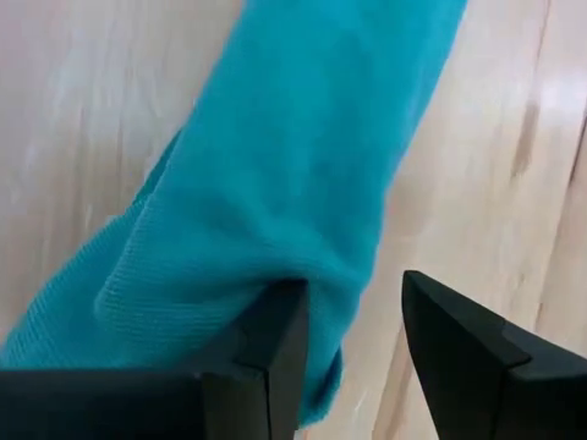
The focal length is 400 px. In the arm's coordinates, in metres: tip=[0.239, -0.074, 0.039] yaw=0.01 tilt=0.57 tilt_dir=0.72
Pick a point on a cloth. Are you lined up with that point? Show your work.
Cloth: at (253, 213)
Where the gripper would land: (297, 274)
Gap right in the picture: about -0.026 m
Gap up in the picture: about 0.022 m
Picture right, in the arm's axes = (cos(yaw), sin(yaw)) = (cos(0.01), sin(0.01)) = (1.000, 0.010)
Picture up, in the arm's axes = (-sin(yaw), cos(yaw)) = (-0.010, 1.000)
Move = gap right * picture right + gap up * picture up = -0.026 * (1.000, 0.010) + 0.022 * (-0.010, 1.000) = (-0.026, 0.022) m
New position = tip + move = (0.239, -0.074) + (-0.026, 0.022) = (0.213, -0.052) m
Distance to move = sqrt((-0.026)^2 + 0.022^2) = 0.034 m
Lined up (within 0.02 m)? 0.034 >= 0.02, so no
